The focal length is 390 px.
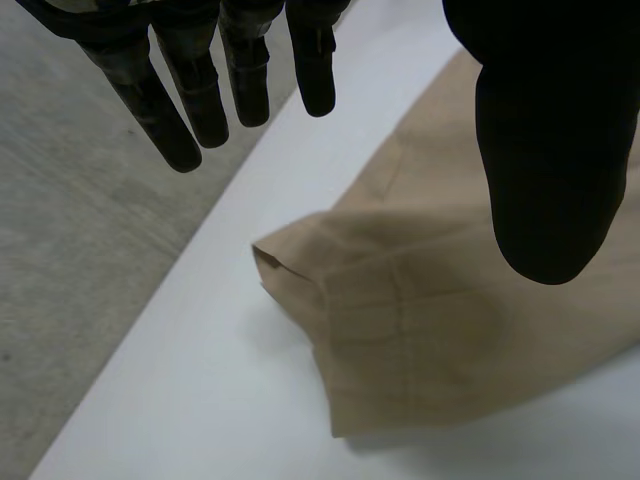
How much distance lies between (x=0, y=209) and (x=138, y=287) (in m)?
0.178

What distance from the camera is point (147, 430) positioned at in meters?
0.338

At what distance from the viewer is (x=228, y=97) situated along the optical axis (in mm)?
615

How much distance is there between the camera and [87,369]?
0.498 meters

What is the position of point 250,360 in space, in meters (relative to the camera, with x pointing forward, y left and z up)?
(0.301, 0.054, -0.090)

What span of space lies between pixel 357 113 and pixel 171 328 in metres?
0.320

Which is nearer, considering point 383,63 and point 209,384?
point 209,384

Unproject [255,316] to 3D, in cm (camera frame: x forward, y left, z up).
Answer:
(33.4, 5.6, -6.2)

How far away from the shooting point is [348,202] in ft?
1.128

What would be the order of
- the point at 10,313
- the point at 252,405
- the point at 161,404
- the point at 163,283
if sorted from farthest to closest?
1. the point at 163,283
2. the point at 10,313
3. the point at 161,404
4. the point at 252,405

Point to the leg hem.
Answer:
(299,290)

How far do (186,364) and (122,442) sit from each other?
91mm

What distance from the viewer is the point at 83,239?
19.37 inches

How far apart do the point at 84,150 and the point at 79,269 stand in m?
0.150

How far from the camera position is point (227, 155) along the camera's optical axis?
0.620 m

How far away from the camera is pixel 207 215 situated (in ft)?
1.959

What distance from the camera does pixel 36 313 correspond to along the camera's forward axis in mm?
461

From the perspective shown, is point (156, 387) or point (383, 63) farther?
point (383, 63)
